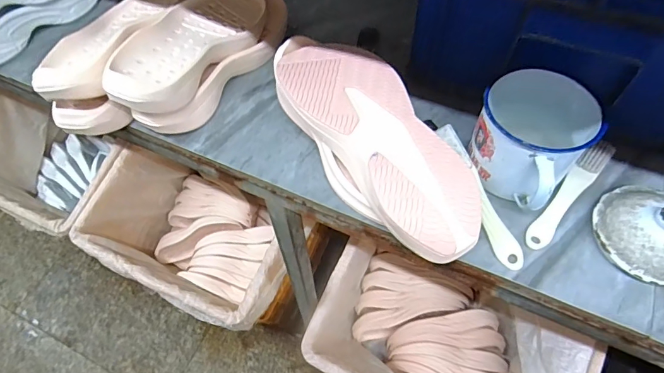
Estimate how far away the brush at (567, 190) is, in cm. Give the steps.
Opposite edges: (606, 141), (529, 247)
Physical span across the view ≈ 13.5 cm
Span in the image = √((606 − 529)² + (247 − 141)²) = 131 px
Focal length ≈ 420 px
Depth = focal length × physical span ÷ span in the image = 420 × 13.5 ÷ 131 = 43.3 cm
